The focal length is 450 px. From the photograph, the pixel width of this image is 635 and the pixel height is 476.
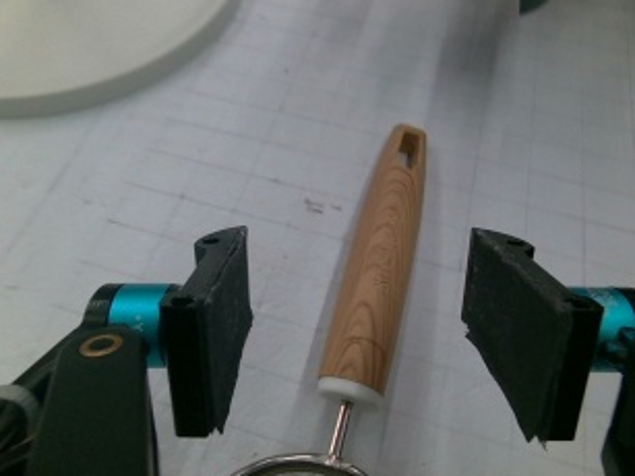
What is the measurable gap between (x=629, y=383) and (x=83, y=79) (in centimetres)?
23.3

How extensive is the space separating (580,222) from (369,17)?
15.6 centimetres

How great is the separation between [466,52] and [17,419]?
249 millimetres

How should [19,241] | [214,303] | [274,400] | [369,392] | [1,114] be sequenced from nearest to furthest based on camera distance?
[214,303], [369,392], [274,400], [19,241], [1,114]

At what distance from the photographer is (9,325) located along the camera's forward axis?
164mm

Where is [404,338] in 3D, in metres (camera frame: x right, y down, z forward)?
(0.032, 0.037, 0.165)

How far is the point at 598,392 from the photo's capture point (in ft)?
0.514

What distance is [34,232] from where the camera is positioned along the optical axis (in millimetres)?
183

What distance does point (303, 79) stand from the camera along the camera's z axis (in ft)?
0.747

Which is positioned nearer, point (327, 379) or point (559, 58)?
point (327, 379)

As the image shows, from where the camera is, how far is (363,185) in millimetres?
198

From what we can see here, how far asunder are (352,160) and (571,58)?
0.140 metres

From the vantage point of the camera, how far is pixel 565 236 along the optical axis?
188 millimetres

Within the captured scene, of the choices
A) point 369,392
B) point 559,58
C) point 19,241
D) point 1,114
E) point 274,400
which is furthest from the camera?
point 559,58

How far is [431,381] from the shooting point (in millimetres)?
158

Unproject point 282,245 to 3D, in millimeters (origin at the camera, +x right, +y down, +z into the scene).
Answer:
(-14, 3, 183)

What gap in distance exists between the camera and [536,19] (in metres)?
0.257

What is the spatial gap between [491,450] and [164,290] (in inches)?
4.88

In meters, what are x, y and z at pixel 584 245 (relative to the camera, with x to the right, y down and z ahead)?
(0.111, 0.003, 0.186)

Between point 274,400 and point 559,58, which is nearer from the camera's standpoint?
point 274,400

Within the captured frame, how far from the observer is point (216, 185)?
19.6 cm

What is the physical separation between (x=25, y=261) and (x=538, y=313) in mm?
183
